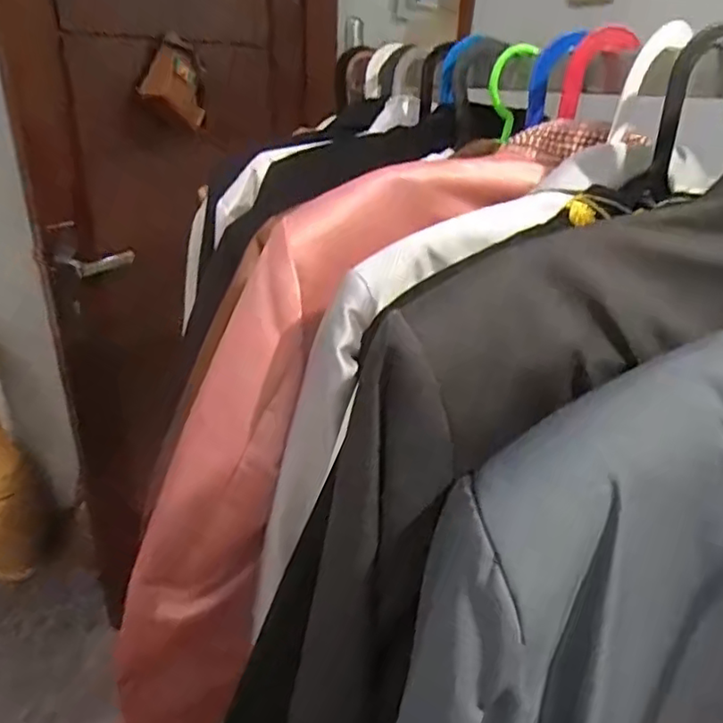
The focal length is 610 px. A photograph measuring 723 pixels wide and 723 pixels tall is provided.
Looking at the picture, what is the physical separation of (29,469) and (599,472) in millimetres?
2096

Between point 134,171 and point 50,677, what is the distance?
1270mm

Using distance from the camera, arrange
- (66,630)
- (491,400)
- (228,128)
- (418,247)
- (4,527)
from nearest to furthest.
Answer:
(491,400) < (418,247) < (228,128) < (66,630) < (4,527)

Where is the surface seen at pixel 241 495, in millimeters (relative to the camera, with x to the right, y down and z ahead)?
(-94, 106, 480)

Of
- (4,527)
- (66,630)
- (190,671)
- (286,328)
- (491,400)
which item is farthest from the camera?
(4,527)

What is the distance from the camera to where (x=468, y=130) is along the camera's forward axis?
61.8cm

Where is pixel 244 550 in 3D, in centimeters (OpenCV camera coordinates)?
(-10.1, 16.3, 52.5)

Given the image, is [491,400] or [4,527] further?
[4,527]

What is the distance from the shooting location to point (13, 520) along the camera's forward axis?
79.10 inches

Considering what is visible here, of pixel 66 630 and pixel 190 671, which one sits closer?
pixel 190 671

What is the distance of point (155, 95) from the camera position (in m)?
1.321

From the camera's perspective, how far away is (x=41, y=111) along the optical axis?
1.151 meters

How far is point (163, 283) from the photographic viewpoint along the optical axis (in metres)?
1.468

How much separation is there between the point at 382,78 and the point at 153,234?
2.742 feet

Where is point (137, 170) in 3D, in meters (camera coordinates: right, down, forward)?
(-0.495, -0.420, 1.345)

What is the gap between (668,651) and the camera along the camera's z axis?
340mm

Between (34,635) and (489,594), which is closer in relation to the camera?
(489,594)

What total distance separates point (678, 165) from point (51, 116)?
115.6cm

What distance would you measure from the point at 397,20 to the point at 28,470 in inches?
72.79

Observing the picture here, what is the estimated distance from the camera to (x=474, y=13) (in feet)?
3.200

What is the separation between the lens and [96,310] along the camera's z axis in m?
1.376

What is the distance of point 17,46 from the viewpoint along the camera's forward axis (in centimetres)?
110.2

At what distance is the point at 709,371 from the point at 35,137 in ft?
4.082
